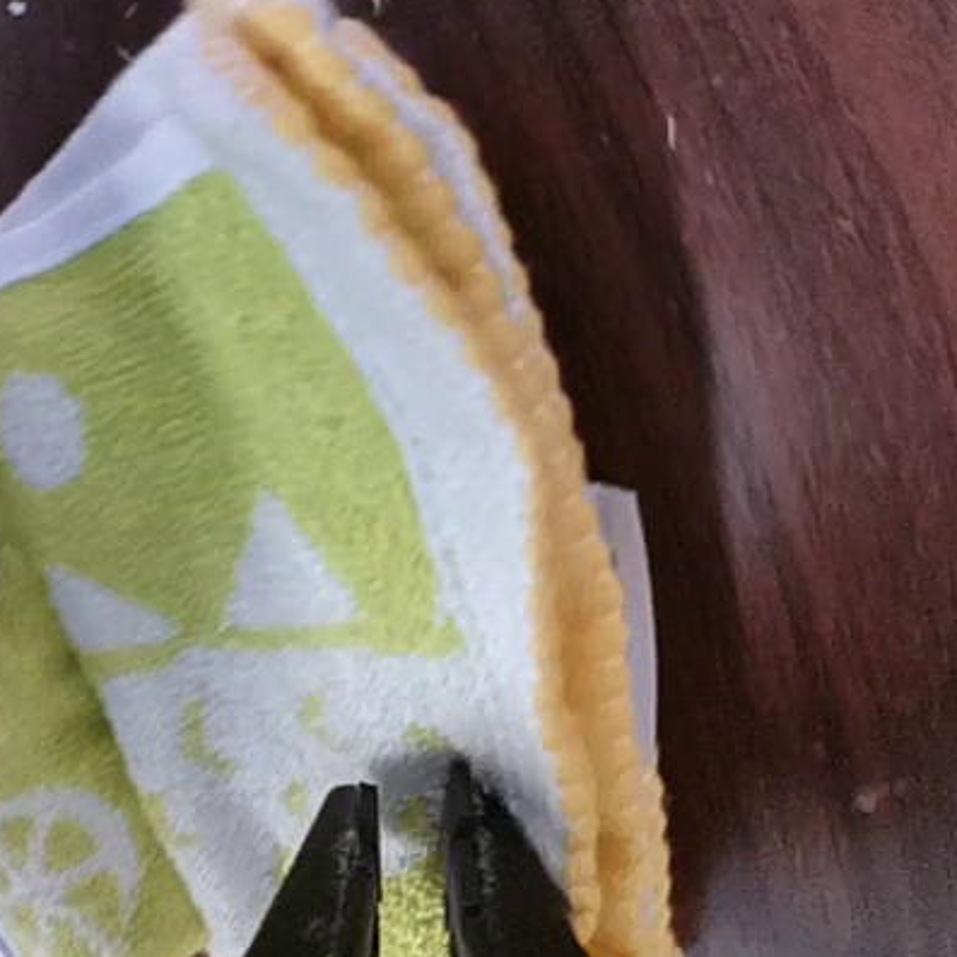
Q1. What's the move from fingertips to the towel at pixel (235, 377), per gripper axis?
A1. Left by 1.9 cm, then up by 5.4 cm, then forward by 1.5 cm

